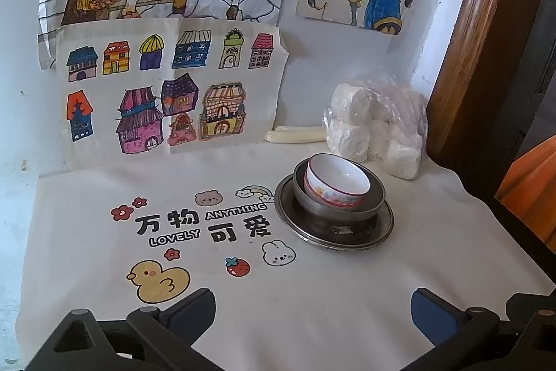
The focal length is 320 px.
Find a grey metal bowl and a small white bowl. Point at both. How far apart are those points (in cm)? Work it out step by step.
Grey metal bowl: pixel (367, 209), depth ≈ 39.2 cm
Small white bowl: pixel (339, 182), depth ≈ 40.3 cm
Gap across the image ≈ 4.9 cm
Depth gap = 40.3 - 39.2 = 1.1 cm
Straight-line distance = √(gap across the image² + depth gap²) = √(4.9² + 1.1²) = 5.0 cm
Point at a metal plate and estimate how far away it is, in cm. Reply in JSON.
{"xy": [362, 236], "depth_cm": 39.8}
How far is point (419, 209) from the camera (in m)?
0.513
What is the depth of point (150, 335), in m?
0.075
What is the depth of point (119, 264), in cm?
31.0
